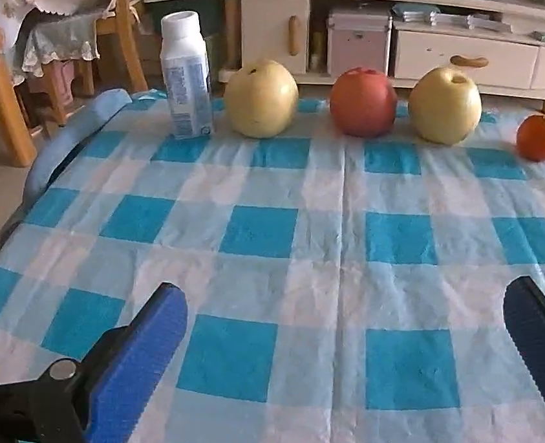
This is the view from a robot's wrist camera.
Q1. Where in the image do you see a white capped bottle, and how far from the camera (in centimeters)? Answer "n/a" if you can't see it.
A1. (186,75), 37.8 centimeters

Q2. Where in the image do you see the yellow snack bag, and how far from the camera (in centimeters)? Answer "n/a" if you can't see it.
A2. n/a

